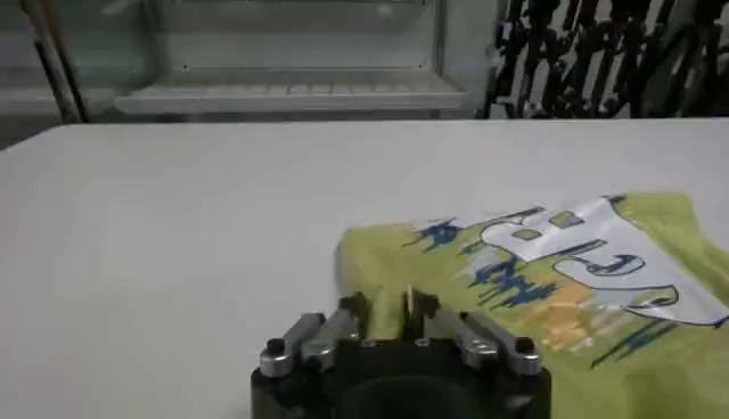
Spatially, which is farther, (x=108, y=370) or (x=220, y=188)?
(x=220, y=188)

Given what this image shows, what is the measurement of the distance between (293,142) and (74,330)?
0.918ft

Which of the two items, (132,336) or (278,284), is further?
(278,284)

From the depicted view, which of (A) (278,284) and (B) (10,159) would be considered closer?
(A) (278,284)

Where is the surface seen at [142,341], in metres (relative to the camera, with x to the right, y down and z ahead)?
(-0.115, 0.065, 0.192)

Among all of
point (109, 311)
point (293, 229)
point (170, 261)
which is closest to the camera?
point (109, 311)

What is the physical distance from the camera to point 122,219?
0.955 feet

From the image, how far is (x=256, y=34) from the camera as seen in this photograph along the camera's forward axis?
45.68 inches

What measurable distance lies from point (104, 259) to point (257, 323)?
5.06 inches

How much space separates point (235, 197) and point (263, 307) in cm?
13.7

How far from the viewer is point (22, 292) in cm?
22.2

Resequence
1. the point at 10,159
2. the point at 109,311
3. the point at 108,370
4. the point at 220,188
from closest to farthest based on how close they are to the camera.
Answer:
the point at 108,370, the point at 109,311, the point at 220,188, the point at 10,159

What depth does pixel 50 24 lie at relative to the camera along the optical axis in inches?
29.93

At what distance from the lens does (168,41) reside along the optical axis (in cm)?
118.8

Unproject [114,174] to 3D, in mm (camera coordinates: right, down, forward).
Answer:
(-241, -38, 357)

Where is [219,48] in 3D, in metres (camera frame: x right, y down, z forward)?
(-0.458, -0.519, 1.169)

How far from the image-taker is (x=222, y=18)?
115.1 centimetres

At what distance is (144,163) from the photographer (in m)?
0.381

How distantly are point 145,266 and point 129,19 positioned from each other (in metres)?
1.136

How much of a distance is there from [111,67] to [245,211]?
3.003ft

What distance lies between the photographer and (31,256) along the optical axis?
0.823ft

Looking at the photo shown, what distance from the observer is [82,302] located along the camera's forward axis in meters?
0.215

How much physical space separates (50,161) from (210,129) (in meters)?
0.163
